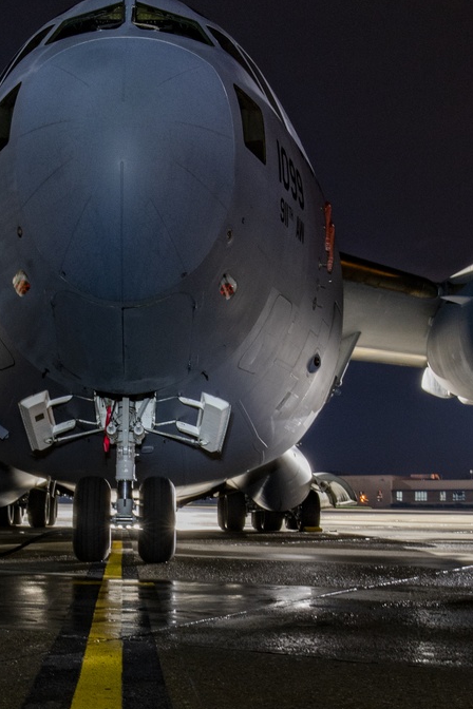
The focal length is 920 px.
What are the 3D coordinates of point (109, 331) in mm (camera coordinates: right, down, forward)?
(-879, -152, 6363)

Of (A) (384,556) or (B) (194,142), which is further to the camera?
(A) (384,556)

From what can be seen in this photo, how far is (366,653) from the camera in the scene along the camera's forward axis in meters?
3.50

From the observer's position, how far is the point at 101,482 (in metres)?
7.23

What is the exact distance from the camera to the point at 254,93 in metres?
7.08

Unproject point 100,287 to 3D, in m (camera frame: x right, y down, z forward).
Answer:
(-0.89, -0.43, 6.09)

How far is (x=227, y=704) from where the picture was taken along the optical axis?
2558mm

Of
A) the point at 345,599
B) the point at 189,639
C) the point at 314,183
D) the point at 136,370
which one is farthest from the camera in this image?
the point at 314,183

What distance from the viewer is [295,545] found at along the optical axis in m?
11.2

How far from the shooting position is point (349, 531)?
56.6 feet

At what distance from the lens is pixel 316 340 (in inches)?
329

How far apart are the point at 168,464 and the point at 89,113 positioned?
283cm

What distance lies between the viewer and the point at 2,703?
2.48 metres

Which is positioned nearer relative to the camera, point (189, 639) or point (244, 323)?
point (189, 639)

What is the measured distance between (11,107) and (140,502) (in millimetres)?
3022

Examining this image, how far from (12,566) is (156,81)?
3.87 meters

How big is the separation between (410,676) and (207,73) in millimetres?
4471

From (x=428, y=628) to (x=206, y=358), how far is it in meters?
3.07

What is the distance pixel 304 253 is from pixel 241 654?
4.83 metres

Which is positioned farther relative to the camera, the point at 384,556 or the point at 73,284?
the point at 384,556

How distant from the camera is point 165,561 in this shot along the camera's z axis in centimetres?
740

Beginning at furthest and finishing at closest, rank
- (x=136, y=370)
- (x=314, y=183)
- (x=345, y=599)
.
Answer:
1. (x=314, y=183)
2. (x=136, y=370)
3. (x=345, y=599)

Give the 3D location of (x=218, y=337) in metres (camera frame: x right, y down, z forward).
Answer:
(-0.14, -0.12, 6.78)
